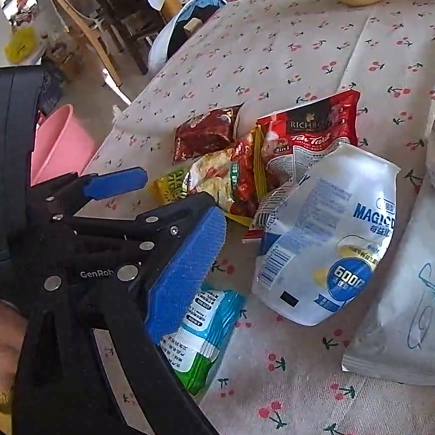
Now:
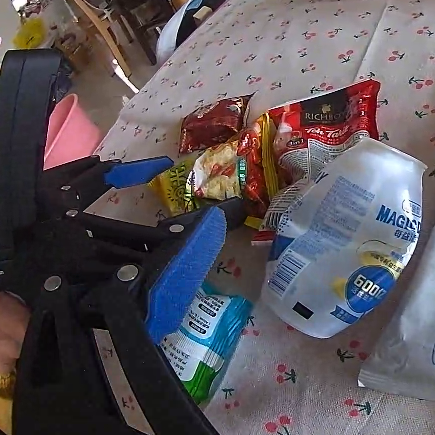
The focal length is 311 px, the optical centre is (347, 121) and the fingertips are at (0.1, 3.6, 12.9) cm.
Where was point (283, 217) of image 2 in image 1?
[270, 216]
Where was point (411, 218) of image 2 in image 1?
[385, 214]
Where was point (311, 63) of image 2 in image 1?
[297, 74]
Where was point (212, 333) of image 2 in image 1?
[208, 325]
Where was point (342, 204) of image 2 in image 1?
[322, 203]
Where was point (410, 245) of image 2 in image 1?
[384, 240]
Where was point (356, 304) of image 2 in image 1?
[338, 294]
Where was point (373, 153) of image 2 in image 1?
[350, 157]
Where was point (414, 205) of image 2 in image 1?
[388, 203]
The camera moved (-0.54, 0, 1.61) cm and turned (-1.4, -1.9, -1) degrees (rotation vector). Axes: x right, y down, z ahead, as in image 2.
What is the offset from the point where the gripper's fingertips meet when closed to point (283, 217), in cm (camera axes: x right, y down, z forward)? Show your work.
Same point in image 1: (270, 216)
Lens distortion: too large to triangulate
Estimated depth: about 14.0 cm
Right of the camera: about -3.1 cm
Down from the camera: about 4.6 cm
From the fingertips = (right, down, depth) - fingertips = (-3.1, 4.6, 14.0) - (0.1, 3.6, 12.9) = (-3.2, 1.0, 1.1) cm
Is that point where the fingertips would close? maybe
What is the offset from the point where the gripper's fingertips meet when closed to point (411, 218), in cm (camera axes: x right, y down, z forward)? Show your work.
Same point in image 1: (385, 214)
Lens distortion: too large to triangulate
Estimated depth: about 12.7 cm
Right of the camera: about 2.7 cm
Down from the camera: about 4.2 cm
From the fingertips = (right, down, depth) - fingertips = (2.7, 4.2, 12.7) - (0.1, 3.6, 12.9) = (2.6, 0.6, -0.2) cm
Is that point where the fingertips would close? maybe
